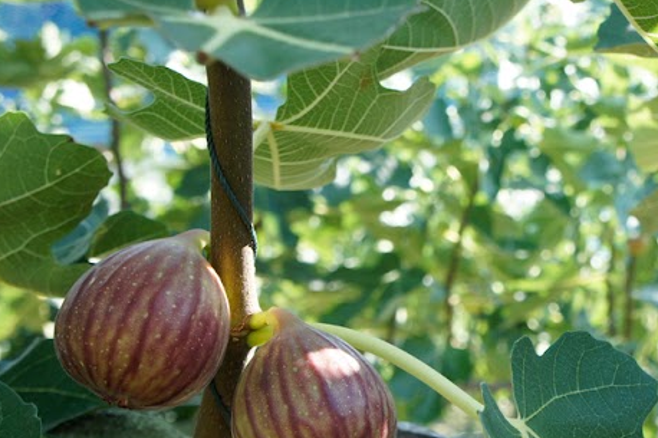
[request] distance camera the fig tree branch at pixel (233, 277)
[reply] 54.7cm
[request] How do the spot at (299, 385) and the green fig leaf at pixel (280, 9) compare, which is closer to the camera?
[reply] the green fig leaf at pixel (280, 9)
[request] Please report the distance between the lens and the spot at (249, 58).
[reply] 41.6cm
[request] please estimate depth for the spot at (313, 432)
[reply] 53.1cm
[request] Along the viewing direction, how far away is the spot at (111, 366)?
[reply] 51.5cm
